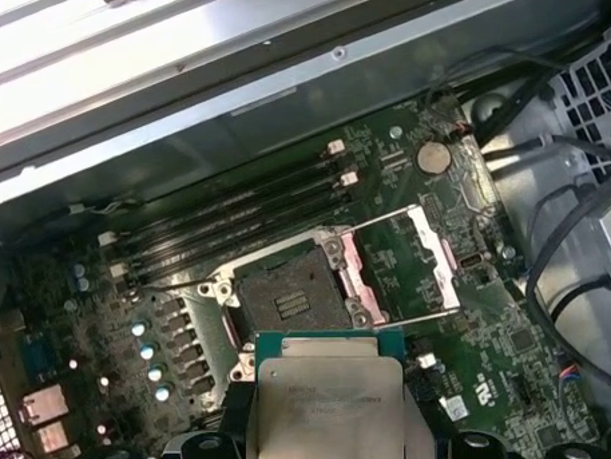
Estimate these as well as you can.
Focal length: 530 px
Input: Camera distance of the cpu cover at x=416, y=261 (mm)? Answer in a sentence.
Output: It's about 327 millimetres away.
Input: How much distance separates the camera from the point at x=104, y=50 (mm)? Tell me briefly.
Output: Roughly 357 millimetres from the viewpoint.
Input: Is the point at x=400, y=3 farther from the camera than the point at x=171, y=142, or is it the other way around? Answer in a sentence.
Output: The point at x=171, y=142 is further.
